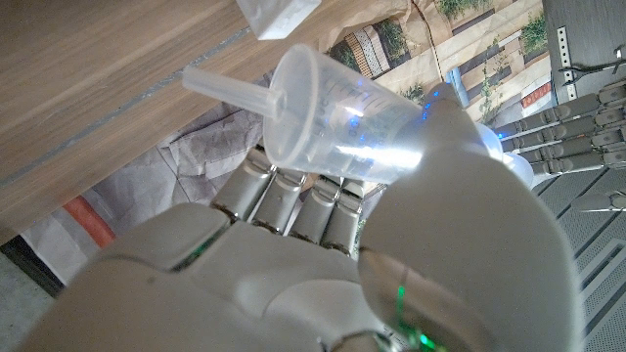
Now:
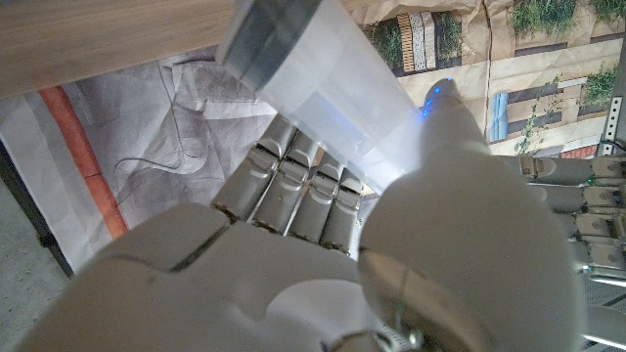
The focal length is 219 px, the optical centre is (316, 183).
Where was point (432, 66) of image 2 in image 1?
[387, 67]
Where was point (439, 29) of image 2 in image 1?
[383, 36]
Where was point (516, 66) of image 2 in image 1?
[458, 42]
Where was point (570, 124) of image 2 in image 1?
[521, 73]
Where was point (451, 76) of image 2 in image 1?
[407, 71]
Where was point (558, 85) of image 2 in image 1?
[499, 45]
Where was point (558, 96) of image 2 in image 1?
[502, 53]
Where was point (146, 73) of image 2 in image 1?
[148, 159]
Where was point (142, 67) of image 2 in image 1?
[144, 155]
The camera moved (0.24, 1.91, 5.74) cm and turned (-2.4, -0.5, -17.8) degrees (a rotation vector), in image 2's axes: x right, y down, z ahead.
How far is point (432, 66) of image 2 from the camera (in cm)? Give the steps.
Same point in image 1: (387, 67)
Lens distortion: small, but non-square pixels can throw off triangulation
Depth by eye ≈ 54.2 cm
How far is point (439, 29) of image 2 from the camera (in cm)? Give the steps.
Same point in image 1: (383, 36)
Lens distortion: small, but non-square pixels can throw off triangulation
Depth by eye ≈ 52.6 cm
